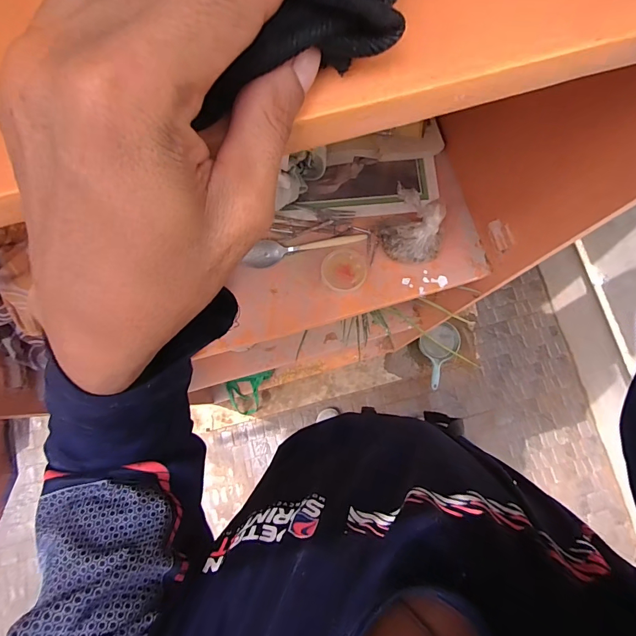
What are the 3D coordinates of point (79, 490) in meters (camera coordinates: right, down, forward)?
(-0.167, 0.121, 0.276)

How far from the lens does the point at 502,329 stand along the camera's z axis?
1.50 meters

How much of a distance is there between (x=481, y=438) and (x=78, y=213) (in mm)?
1546

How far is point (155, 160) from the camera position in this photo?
0.329ft

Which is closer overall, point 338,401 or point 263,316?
point 263,316

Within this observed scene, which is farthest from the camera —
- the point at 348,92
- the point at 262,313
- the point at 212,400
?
the point at 212,400

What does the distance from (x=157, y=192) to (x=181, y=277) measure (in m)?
0.03

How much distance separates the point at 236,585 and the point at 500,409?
4.603 ft

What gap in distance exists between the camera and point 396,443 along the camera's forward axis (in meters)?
0.39

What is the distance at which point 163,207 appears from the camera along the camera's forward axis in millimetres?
107

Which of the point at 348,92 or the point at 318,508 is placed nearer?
the point at 348,92

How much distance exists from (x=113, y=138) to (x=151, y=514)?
0.26 metres

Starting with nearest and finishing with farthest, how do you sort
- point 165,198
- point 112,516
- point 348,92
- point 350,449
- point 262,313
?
1. point 165,198
2. point 348,92
3. point 112,516
4. point 350,449
5. point 262,313

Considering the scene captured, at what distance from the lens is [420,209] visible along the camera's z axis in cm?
52.6

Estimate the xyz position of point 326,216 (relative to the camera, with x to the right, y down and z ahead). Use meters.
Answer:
(0.013, -0.151, 0.586)

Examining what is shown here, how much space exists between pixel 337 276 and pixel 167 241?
1.456 ft

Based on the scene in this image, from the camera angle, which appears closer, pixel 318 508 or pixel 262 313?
pixel 318 508

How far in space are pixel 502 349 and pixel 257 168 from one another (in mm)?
1537

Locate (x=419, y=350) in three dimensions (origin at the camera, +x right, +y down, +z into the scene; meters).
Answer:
(0.370, 0.119, 1.438)

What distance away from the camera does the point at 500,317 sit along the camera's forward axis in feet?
4.93

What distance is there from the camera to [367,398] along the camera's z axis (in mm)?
1412

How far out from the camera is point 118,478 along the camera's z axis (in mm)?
278

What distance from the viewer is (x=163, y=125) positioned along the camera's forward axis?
0.318 feet
